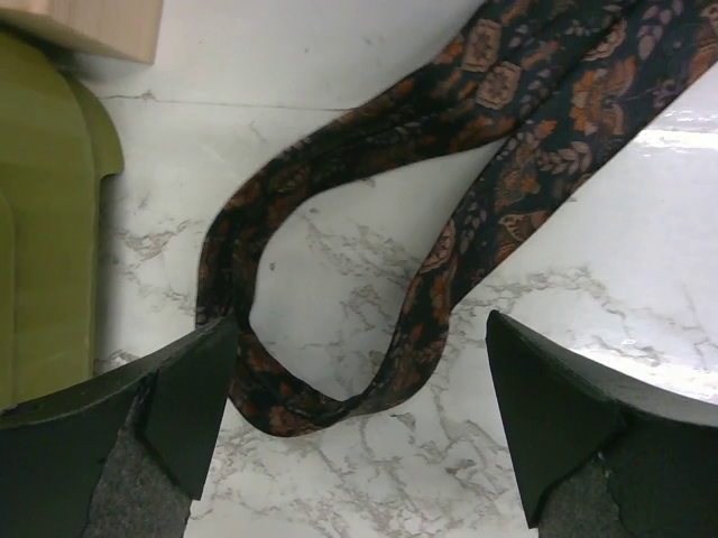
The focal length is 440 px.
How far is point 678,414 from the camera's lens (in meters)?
0.069

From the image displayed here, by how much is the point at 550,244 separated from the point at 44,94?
0.213m

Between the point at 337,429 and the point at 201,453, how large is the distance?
9.5 centimetres

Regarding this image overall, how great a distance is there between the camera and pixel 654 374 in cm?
16.3

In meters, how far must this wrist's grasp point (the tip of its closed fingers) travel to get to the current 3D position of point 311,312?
0.057

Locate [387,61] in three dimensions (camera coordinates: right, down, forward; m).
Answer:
(0.009, -0.086, 0.180)

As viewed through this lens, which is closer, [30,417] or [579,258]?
[30,417]

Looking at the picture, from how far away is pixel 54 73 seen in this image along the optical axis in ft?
0.632

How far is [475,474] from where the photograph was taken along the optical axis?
7.35 inches

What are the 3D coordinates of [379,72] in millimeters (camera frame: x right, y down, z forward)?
(6, -82, 181)

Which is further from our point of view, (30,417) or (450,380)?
(450,380)

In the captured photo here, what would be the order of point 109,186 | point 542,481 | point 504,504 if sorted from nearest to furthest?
point 542,481 → point 504,504 → point 109,186

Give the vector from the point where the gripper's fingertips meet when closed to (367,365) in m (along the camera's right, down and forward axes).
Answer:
(0.003, 0.024, 0.047)

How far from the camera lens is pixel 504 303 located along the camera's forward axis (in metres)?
0.176

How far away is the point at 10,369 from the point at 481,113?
0.209 meters

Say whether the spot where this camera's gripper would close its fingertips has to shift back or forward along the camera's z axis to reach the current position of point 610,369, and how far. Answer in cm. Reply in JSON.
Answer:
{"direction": "back", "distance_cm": 5.3}

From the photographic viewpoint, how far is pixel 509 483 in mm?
183

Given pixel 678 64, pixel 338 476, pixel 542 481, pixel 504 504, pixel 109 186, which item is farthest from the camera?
pixel 109 186

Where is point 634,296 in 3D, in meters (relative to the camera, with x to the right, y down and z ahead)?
(0.100, 0.010, 0.162)

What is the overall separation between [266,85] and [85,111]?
0.087 metres

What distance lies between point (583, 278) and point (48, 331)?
22.5 cm

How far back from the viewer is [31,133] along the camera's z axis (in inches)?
6.68

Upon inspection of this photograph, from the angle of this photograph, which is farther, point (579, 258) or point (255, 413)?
point (255, 413)

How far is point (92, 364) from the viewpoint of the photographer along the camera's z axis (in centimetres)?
22.4

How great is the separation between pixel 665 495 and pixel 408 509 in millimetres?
156

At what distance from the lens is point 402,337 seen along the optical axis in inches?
6.41

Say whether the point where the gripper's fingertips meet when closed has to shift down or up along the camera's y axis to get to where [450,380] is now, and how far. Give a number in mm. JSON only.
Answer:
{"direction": "down", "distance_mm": 28}
